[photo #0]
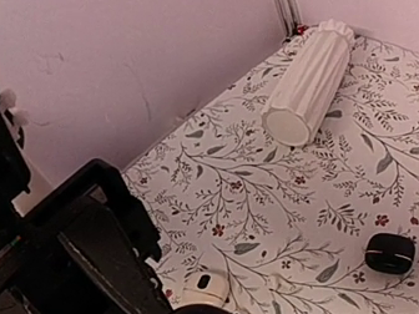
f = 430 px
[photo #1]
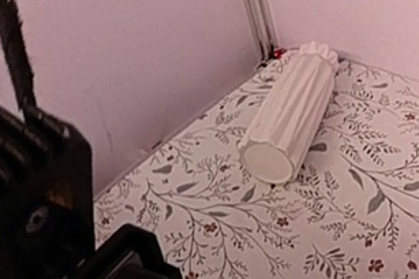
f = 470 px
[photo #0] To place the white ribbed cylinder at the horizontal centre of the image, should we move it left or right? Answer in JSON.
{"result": "left"}
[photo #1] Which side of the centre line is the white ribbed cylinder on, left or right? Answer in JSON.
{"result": "right"}
